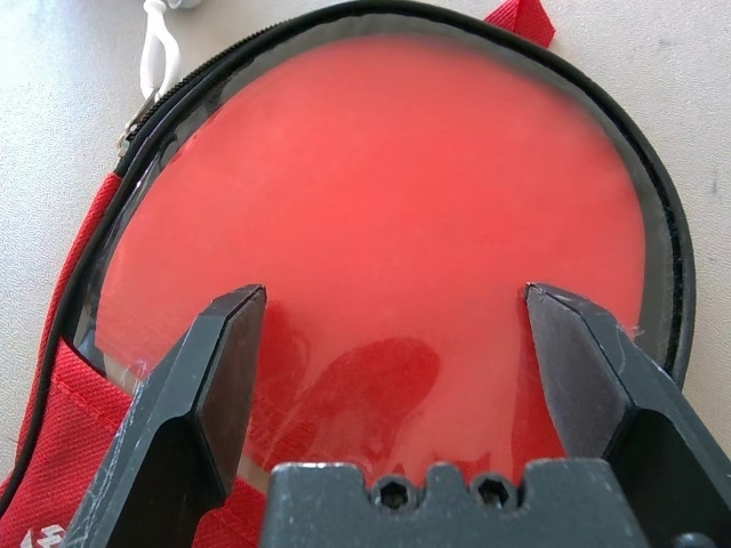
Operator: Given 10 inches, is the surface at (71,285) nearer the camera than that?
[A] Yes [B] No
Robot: [A] Yes
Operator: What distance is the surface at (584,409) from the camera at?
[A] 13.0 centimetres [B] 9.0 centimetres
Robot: [B] 9.0 centimetres
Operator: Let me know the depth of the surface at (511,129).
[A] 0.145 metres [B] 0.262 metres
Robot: [A] 0.145 metres
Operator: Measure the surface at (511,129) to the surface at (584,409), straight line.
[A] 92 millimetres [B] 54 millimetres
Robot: [A] 92 millimetres
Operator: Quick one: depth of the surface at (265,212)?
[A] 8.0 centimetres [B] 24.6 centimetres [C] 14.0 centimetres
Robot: [C] 14.0 centimetres
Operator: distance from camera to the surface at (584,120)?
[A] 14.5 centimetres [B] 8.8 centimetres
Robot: [A] 14.5 centimetres
